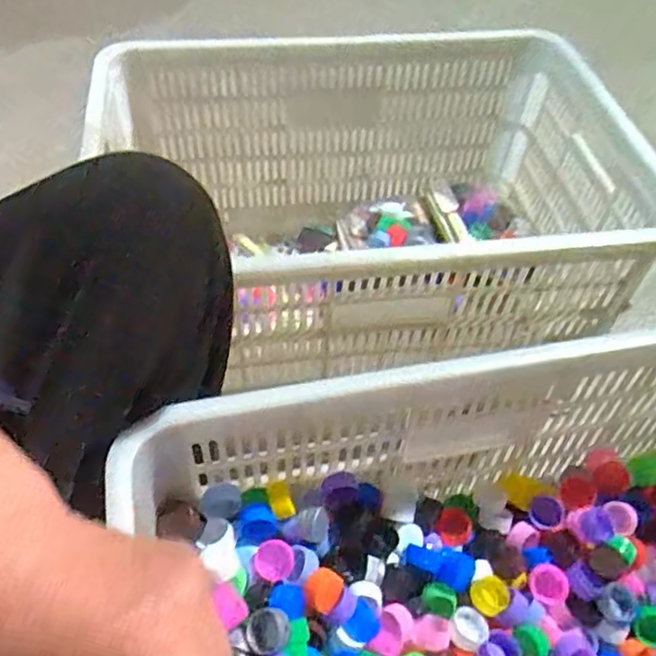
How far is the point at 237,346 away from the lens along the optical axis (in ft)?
2.20

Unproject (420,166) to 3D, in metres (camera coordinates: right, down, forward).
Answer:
(0.142, -0.249, 0.989)

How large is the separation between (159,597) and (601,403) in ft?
1.55

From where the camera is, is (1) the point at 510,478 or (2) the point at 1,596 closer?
(2) the point at 1,596

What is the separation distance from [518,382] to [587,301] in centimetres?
22.2

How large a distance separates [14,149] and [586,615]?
1.18m

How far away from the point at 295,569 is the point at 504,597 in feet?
0.64

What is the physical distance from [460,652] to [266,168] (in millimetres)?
676

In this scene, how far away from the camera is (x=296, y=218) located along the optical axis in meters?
0.99

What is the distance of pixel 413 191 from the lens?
1.02 meters

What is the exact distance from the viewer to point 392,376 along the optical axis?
0.50 metres

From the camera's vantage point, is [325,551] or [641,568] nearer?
[325,551]

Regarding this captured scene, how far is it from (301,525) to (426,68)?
2.084 ft

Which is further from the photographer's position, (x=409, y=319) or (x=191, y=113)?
(x=191, y=113)

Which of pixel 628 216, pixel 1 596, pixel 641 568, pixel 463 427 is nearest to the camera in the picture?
pixel 1 596

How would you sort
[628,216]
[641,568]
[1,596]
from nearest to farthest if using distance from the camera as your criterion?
[1,596]
[641,568]
[628,216]

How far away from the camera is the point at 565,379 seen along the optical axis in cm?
53.1

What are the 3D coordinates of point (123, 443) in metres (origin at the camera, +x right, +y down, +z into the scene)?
(-0.141, 0.080, 0.432)

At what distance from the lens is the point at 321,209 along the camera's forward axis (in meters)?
0.99

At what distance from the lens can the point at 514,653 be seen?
21.34 inches

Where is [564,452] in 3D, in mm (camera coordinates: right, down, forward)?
(236, 125, 637)

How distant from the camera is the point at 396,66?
858 millimetres

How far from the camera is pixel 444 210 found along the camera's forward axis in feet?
3.02
